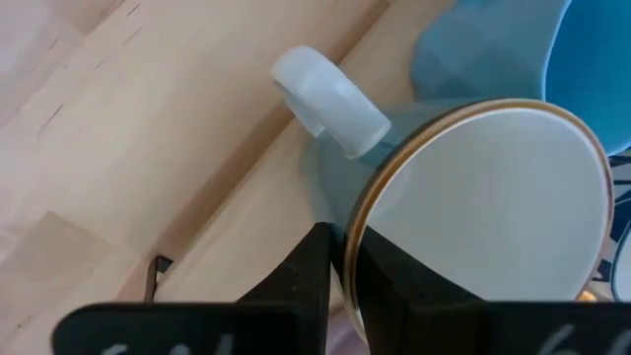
pixel (616, 176)/pixel (606, 333) farther from lens = Pixel (616, 176).
depth at pixel (593, 70) = 6.7 in.
closer to viewer pixel (206, 141) vs pixel (587, 191) = Pixel (587, 191).
closer: pixel (278, 100) or pixel (408, 335) = Pixel (408, 335).
pixel (587, 191)–pixel (593, 70) distance = 4.0 in.
d(pixel (408, 335), pixel (606, 333)) = 1.2 in.
pixel (278, 100) / pixel (616, 176) distance = 8.0 in.
